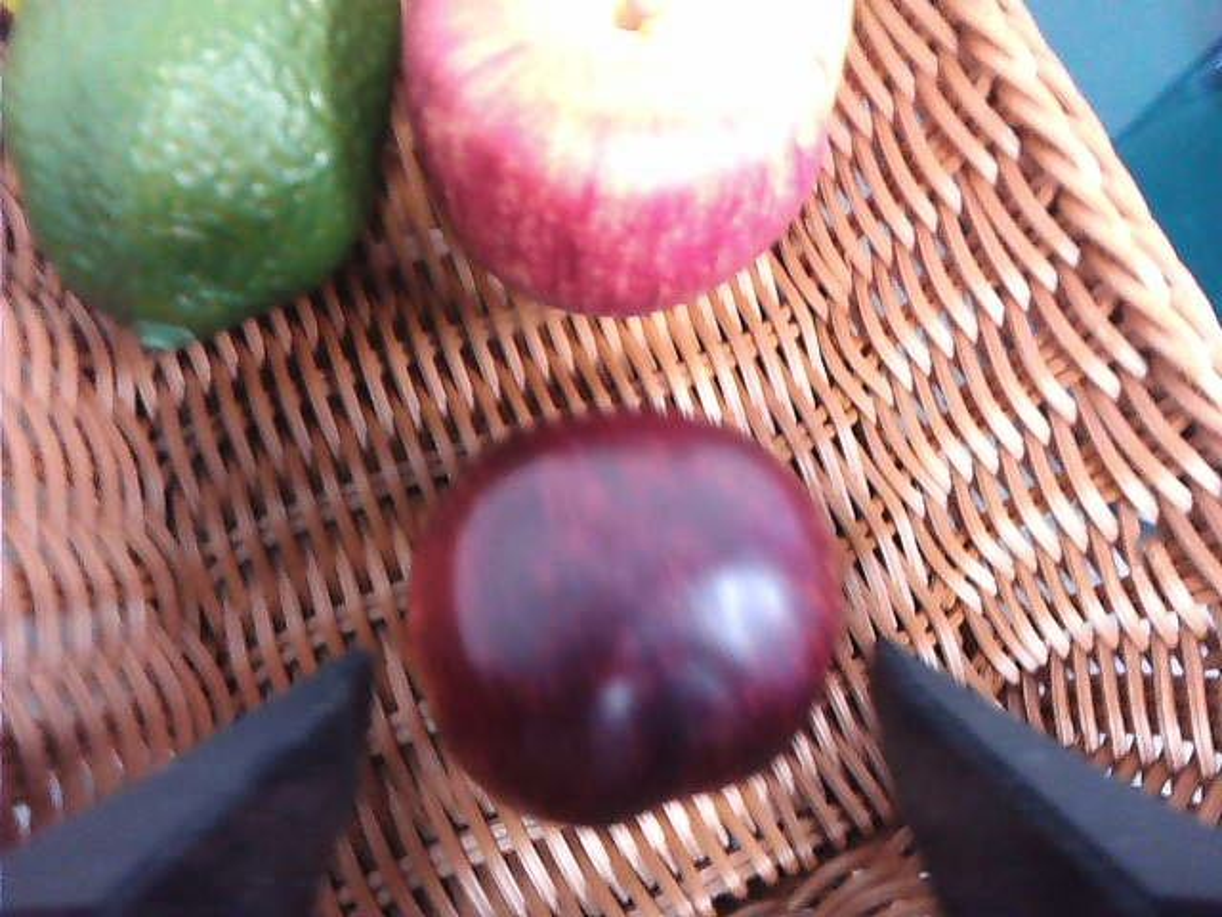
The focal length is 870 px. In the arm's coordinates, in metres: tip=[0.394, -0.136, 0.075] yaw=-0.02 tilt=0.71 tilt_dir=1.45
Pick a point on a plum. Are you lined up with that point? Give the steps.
Plum: at (621, 612)
Where the gripper would land, going straight down: (632, 667)
Gap right in the picture: about -0.004 m
Gap up in the picture: about 0.003 m
Picture right, in the arm's axes = (cos(yaw), sin(yaw)) = (cos(-0.02), sin(-0.02)) = (1.000, -0.020)
Picture up, in the arm's axes = (-sin(yaw), cos(yaw)) = (0.020, 1.000)
Move = gap right * picture right + gap up * picture up = -0.004 * (1.000, -0.020) + 0.003 * (0.020, 1.000) = (-0.004, 0.003) m
Goal = tip + move = (0.394, -0.136) + (-0.004, 0.003) = (0.390, -0.133) m
Distance to move = sqrt((-0.004)^2 + 0.003^2) = 0.005 m
Lined up (within 0.02 m)? 0.005 < 0.02, so yes
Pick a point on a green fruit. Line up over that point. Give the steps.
Green fruit: at (193, 155)
Where the gripper would land, going straight down: (632, 667)
Gap right in the picture: about -0.065 m
Gap up in the picture: about 0.071 m
Picture right, in the arm's axes = (cos(yaw), sin(yaw)) = (cos(-0.02), sin(-0.02)) = (1.000, -0.020)
Picture up, in the arm's axes = (-sin(yaw), cos(yaw)) = (0.020, 1.000)
Move = gap right * picture right + gap up * picture up = -0.065 * (1.000, -0.020) + 0.071 * (0.020, 1.000) = (-0.064, 0.072) m
Goal = tip + move = (0.394, -0.136) + (-0.064, 0.072) = (0.330, -0.064) m
Distance to move = sqrt((-0.064)^2 + 0.072^2) = 0.096 m
Lined up to begin with (within 0.02 m)? 0.096 >= 0.02, so no
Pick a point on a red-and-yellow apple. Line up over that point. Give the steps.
Red-and-yellow apple: at (611, 155)
Where the gripper would land, going straight down: (632, 667)
Gap right in the picture: about -0.005 m
Gap up in the picture: about 0.065 m
Picture right, in the arm's axes = (cos(yaw), sin(yaw)) = (cos(-0.02), sin(-0.02)) = (1.000, -0.020)
Picture up, in the arm's axes = (-sin(yaw), cos(yaw)) = (0.020, 1.000)
Move = gap right * picture right + gap up * picture up = -0.005 * (1.000, -0.020) + 0.065 * (0.020, 1.000) = (-0.004, 0.065) m
Goal = tip + move = (0.394, -0.136) + (-0.004, 0.065) = (0.390, -0.071) m
Distance to move = sqrt((-0.004)^2 + 0.065^2) = 0.065 m
Lined up to begin with (within 0.02 m)? 0.065 >= 0.02, so no
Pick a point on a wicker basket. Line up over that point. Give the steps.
Wicker basket: at (993, 383)
Where the gripper would land, going straight down: (632, 667)
Gap right in the picture: about 0.066 m
Gap up in the picture: about 0.051 m
Picture right, in the arm's axes = (cos(yaw), sin(yaw)) = (cos(-0.02), sin(-0.02)) = (1.000, -0.020)
Picture up, in the arm's axes = (-sin(yaw), cos(yaw)) = (0.020, 1.000)
Move = gap right * picture right + gap up * picture up = 0.066 * (1.000, -0.020) + 0.051 * (0.020, 1.000) = (0.067, 0.050) m
Goal = tip + move = (0.394, -0.136) + (0.067, 0.050) = (0.461, -0.086) m
Distance to move = sqrt(0.067^2 + 0.050^2) = 0.084 m
Lined up to begin with (within 0.02 m)? 0.084 >= 0.02, so no
